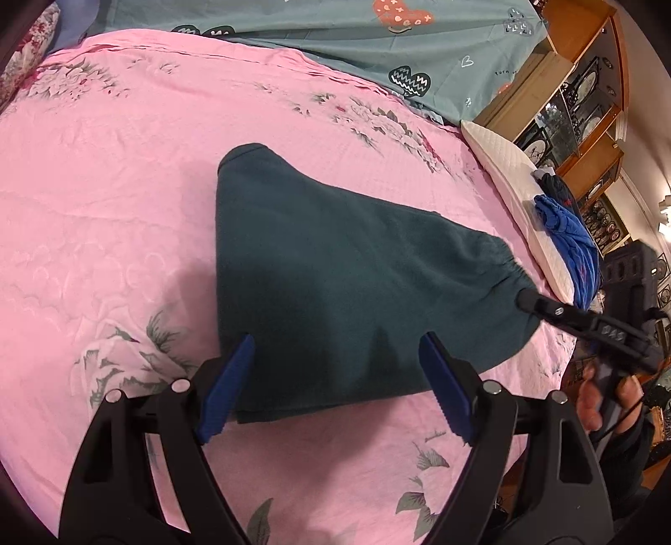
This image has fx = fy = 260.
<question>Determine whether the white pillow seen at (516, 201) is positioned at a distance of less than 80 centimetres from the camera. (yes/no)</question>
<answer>yes</answer>
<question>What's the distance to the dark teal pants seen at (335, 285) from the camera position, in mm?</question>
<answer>around 156 millimetres</answer>
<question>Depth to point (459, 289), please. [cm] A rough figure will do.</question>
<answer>around 19 centimetres</answer>
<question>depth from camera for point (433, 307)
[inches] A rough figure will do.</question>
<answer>around 7 inches</answer>
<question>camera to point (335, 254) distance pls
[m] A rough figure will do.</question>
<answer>around 0.17 metres</answer>
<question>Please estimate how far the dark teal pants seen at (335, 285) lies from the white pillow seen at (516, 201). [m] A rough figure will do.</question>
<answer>around 0.68 metres</answer>
